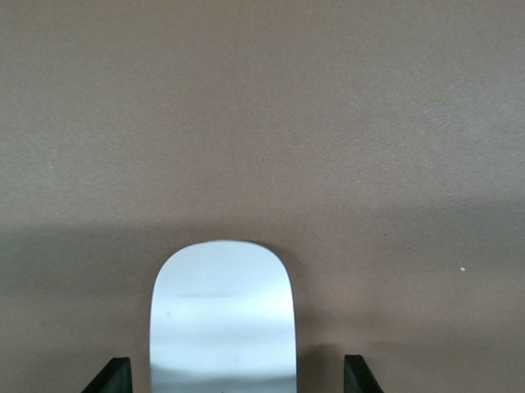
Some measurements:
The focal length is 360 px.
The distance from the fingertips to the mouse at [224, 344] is 3.2 cm.
